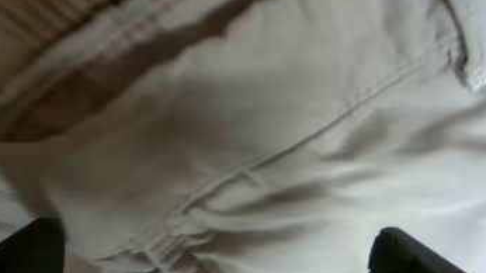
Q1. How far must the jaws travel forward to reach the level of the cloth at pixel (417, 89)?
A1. Counting only the direction the gripper points, the cloth at pixel (417, 89) is ahead of the jaw tips by 3.5 cm.

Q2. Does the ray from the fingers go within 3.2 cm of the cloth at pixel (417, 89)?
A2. No.

